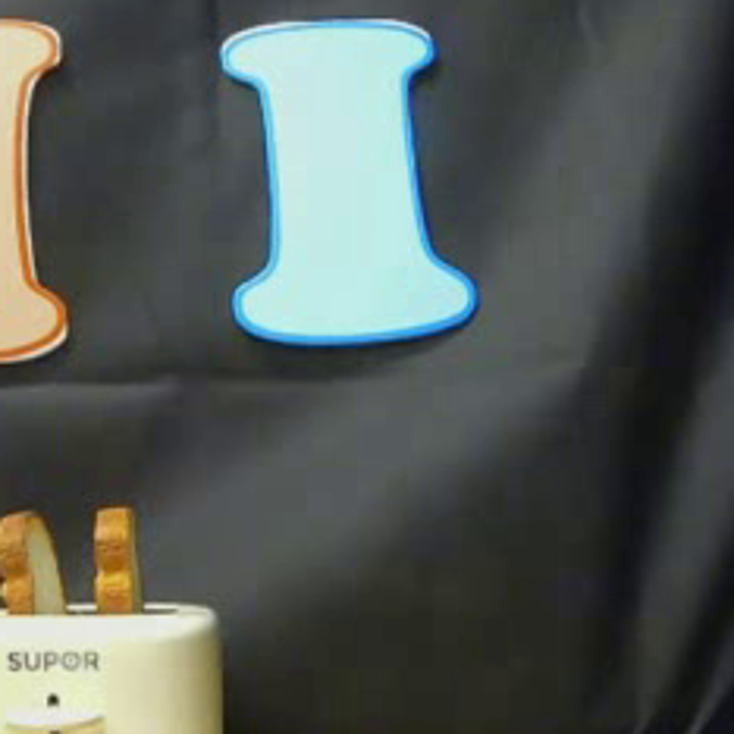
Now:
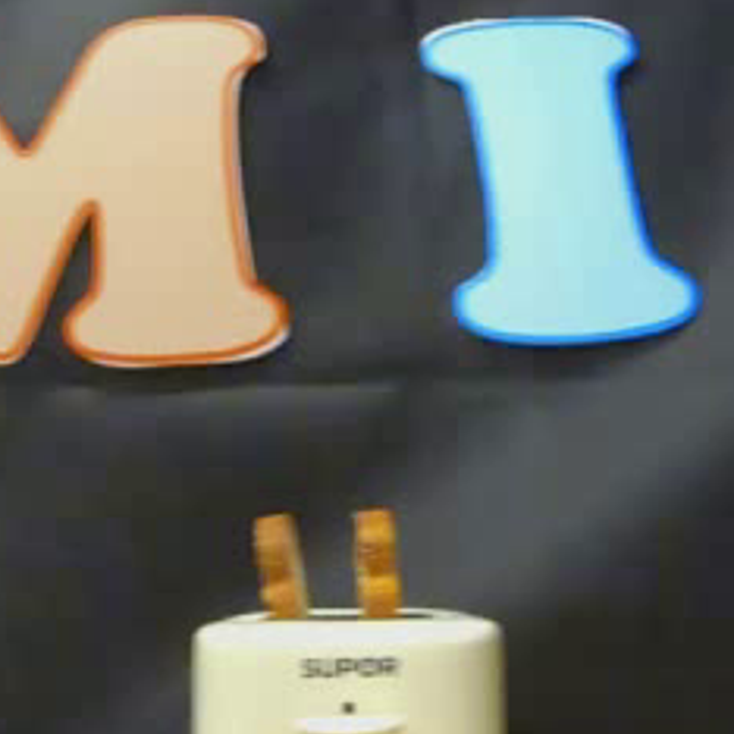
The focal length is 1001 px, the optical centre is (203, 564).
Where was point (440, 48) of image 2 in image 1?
[240, 51]
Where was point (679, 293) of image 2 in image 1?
[457, 294]
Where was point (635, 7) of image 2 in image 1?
[441, 10]
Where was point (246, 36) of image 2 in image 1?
[46, 40]
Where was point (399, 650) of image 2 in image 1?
[105, 645]
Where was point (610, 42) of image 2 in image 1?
[409, 44]
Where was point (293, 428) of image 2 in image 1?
[71, 426]
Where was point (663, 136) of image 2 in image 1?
[455, 138]
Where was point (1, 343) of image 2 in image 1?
out of view
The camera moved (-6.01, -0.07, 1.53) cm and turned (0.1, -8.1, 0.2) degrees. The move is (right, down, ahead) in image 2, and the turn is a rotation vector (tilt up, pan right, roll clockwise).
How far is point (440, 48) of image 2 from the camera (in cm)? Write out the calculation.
Same point in image 1: (240, 51)
Lens distortion: too large to triangulate
Depth by eye ≈ 66.4 cm
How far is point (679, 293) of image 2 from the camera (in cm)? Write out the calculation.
Same point in image 1: (457, 294)
Lens distortion: too large to triangulate
Depth by eye ≈ 63.2 cm
